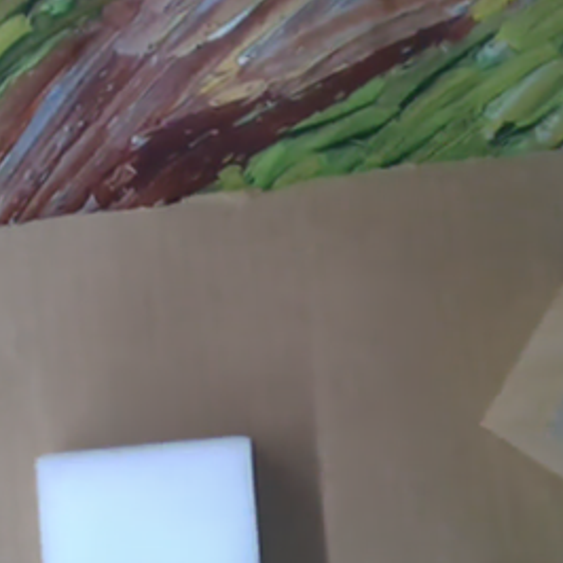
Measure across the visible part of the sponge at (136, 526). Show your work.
Physical size ≈ 6.8 cm
Endpoints: (40, 535), (256, 517)
Size in pixels = sqrt((256 - 40)^2 + (535 - 517)^2) = 217 px
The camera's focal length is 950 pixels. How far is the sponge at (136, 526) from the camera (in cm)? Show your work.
Distance = focal length * physical size / size in pixels = 950 * 6.8 / 217 = 29.8 cm
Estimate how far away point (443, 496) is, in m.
0.333
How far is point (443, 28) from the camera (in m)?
0.352
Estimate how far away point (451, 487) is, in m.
0.333
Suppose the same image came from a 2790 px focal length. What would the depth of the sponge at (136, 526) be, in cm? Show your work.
Distance = focal length * physical size / size in pixels = 2790 * 6.8 / 217 = 87.4 cm
